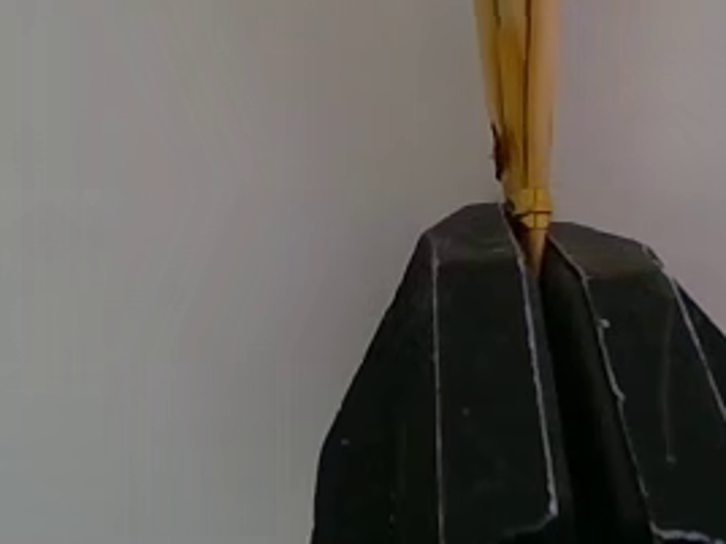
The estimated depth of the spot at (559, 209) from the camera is 11.4 centimetres.
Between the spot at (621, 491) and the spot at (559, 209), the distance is 5.3 centimetres.
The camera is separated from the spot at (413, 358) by 7.0 centimetres.
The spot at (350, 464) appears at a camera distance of 6.6 centimetres.
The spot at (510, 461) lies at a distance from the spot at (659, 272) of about 2.2 centimetres.
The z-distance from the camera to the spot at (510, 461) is 6.3 centimetres.
